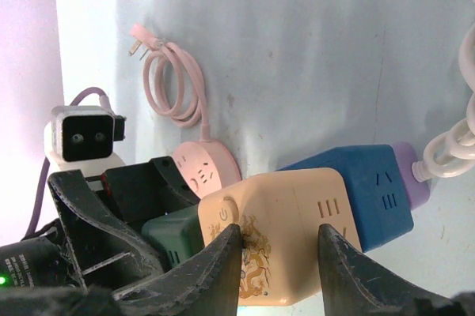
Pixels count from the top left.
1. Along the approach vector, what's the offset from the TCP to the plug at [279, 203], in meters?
around 0.005 m
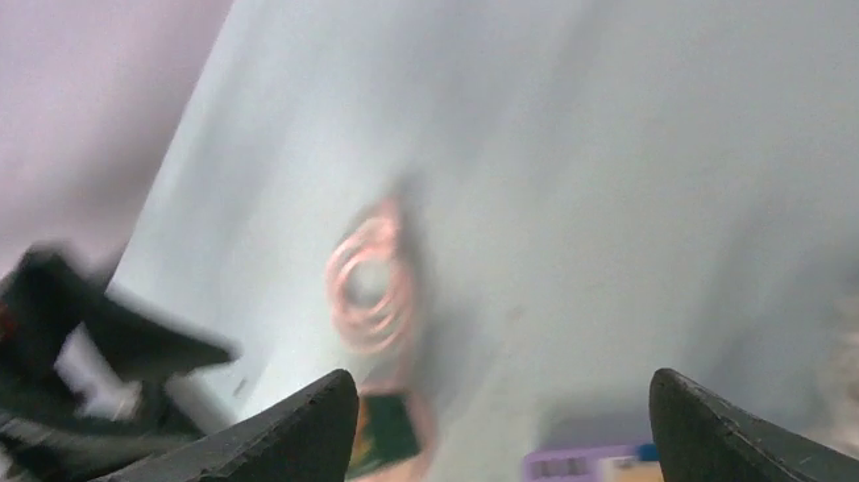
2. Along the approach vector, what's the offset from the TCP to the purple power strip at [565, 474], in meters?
around 0.092 m
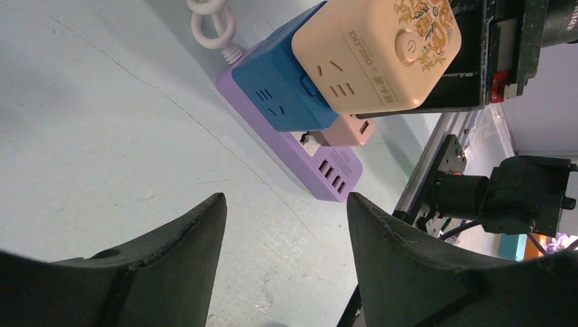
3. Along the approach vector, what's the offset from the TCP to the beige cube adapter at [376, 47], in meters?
around 0.035 m
